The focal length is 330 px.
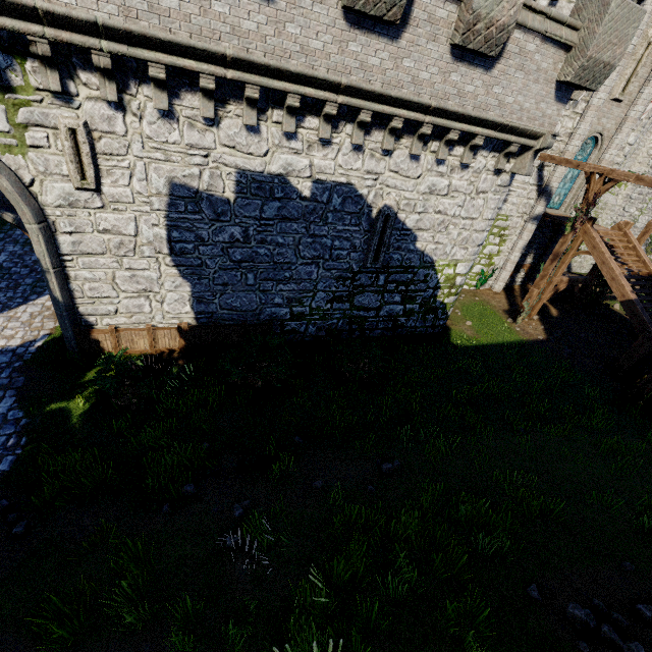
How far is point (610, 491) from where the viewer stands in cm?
838

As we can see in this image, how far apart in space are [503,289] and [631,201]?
2861 cm

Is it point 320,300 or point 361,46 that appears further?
point 320,300

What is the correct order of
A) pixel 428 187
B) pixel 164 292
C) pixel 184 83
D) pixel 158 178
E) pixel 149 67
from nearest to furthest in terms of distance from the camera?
pixel 149 67, pixel 184 83, pixel 158 178, pixel 164 292, pixel 428 187

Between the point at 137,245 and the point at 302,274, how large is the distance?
501 centimetres

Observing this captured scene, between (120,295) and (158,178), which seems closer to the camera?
(158,178)

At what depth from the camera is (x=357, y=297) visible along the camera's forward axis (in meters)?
12.8

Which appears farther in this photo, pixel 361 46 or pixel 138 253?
pixel 138 253

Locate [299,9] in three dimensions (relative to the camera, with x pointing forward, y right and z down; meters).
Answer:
(6.98, -0.58, -6.77)

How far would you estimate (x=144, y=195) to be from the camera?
8.45m

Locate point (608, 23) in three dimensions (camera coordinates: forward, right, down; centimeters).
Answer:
(861, 747, -798)

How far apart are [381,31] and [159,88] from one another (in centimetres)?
529

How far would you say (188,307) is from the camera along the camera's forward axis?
1073 cm

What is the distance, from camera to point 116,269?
9.30 metres

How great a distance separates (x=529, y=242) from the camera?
19.9 meters

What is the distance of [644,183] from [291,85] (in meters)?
14.0

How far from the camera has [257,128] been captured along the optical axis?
8.43 m

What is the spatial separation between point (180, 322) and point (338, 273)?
5.70 meters

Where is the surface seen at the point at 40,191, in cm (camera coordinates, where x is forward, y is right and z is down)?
(773, -678, -320)

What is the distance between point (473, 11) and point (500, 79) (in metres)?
2.22

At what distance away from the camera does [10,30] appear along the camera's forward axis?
594 centimetres

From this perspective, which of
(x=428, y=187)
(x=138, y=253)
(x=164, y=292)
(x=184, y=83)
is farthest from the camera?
(x=428, y=187)

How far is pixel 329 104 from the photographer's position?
8.28 metres
